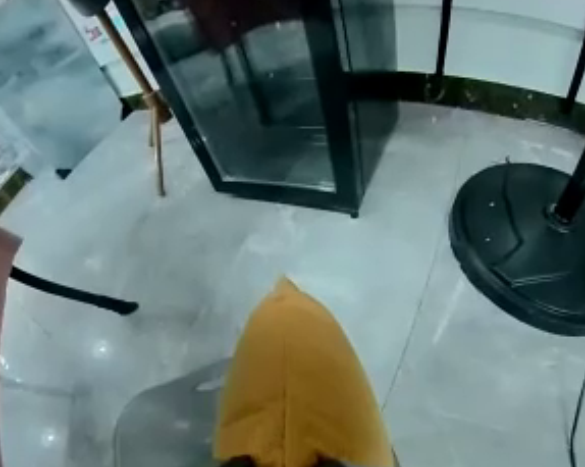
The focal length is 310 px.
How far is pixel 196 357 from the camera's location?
0.533 metres

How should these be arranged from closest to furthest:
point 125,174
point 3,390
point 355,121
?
1. point 355,121
2. point 3,390
3. point 125,174

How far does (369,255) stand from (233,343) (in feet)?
1.022

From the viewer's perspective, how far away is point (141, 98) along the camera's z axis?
1.471 m

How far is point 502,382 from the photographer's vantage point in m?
0.381

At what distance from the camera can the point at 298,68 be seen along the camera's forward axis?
47.6 cm

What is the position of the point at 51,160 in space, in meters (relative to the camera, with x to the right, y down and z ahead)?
(-1.110, -0.398, 1.255)

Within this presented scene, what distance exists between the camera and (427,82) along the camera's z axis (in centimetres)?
86.2

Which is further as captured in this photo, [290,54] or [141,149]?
[141,149]

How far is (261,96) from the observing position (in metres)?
0.547

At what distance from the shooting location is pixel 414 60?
0.830 m

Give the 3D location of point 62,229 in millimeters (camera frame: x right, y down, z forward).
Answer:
(-857, -54, 1010)

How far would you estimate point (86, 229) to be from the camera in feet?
3.102

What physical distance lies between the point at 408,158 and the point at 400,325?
452 millimetres

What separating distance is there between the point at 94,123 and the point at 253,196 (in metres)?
1.184

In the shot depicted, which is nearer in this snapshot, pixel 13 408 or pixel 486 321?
pixel 486 321

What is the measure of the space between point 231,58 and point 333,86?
0.592 ft
